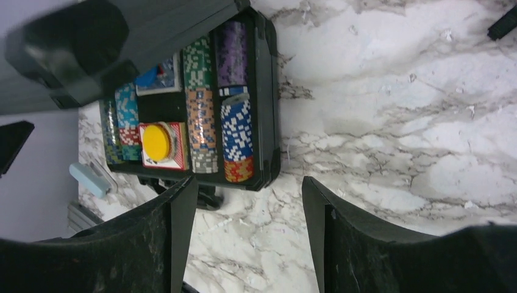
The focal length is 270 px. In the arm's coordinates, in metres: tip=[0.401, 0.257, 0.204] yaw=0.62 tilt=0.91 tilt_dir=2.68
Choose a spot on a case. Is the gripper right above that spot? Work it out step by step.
Case: pixel (265, 91)
Going straight down, the gripper lands at: (340, 150)
Offset right in the picture: about -0.074 m
Offset up in the picture: about 0.068 m
Picture right, in the arm's axes = (cos(yaw), sin(yaw)) = (cos(0.62), sin(0.62)) = (0.814, 0.581)
Picture up, in the arm's axes = (-sin(yaw), cos(yaw)) = (-0.581, 0.814)
Move = offset right * picture right + offset up * picture up = -0.074 * (0.814, 0.581) + 0.068 * (-0.581, 0.814) = (-0.100, 0.012) m
Goal = tip + move = (0.401, 0.257) + (-0.100, 0.012) = (0.301, 0.269) m
Distance to move = sqrt((-0.100)^2 + 0.012^2) = 0.101 m
Lined up (within 0.02 m)? 0.101 >= 0.02, so no
